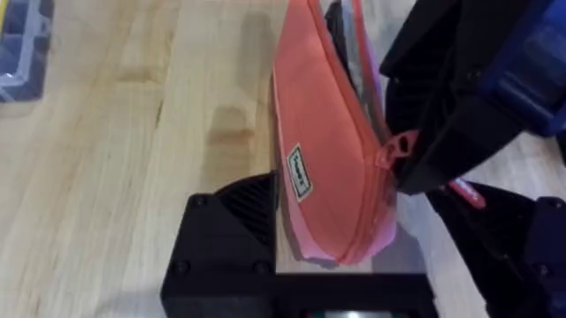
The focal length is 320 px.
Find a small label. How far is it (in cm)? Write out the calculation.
Location: (295, 163)
Endpoints: (291, 151), (306, 196)
Size in pixels = sqrt((306 - 291)^2 + (196 - 151)^2) = 47 px
True size ≈ 3.7 cm
Depth = focal length * true size / size in pixels = 320 * 3.7 / 47 = 25.2 cm
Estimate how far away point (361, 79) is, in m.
0.22
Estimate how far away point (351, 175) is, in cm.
19.2
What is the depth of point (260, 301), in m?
0.11
